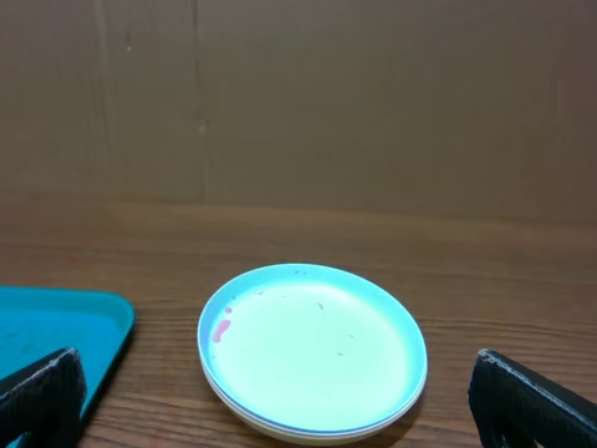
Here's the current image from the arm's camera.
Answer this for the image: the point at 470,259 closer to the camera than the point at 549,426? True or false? false
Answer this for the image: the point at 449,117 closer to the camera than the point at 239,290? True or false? false
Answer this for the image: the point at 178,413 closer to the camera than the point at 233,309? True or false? true
